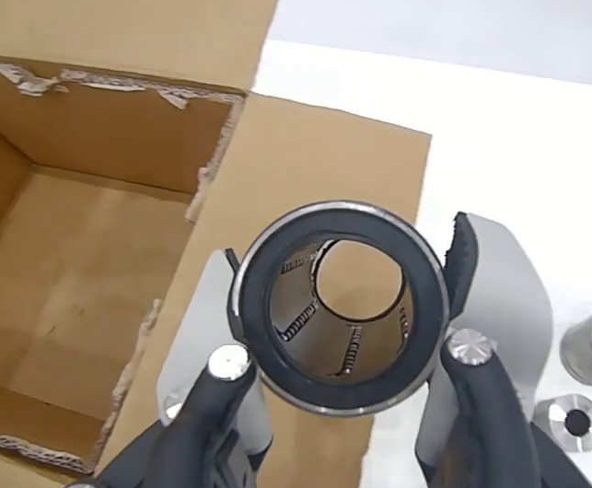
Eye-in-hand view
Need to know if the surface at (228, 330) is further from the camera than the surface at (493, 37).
no
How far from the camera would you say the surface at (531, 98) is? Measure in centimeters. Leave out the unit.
43.4
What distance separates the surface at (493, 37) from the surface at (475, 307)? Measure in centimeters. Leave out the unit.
153.7
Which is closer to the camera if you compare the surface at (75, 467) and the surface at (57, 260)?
surface at (75, 467)
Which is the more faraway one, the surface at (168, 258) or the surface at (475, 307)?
surface at (168, 258)
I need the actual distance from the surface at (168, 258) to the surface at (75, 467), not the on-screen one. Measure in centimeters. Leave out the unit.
23.0
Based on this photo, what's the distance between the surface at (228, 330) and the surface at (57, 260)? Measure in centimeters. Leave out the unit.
40.6
